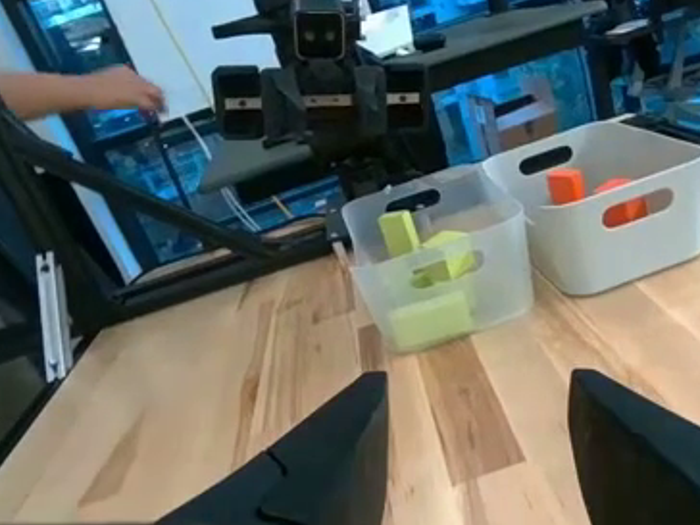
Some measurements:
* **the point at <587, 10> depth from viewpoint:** 111.0 cm
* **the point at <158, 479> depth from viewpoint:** 44.8 cm
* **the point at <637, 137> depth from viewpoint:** 55.1 cm
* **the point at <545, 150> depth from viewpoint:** 61.9 cm
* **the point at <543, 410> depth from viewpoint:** 37.1 cm
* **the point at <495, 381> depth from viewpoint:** 41.7 cm
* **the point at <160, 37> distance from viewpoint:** 337.6 cm
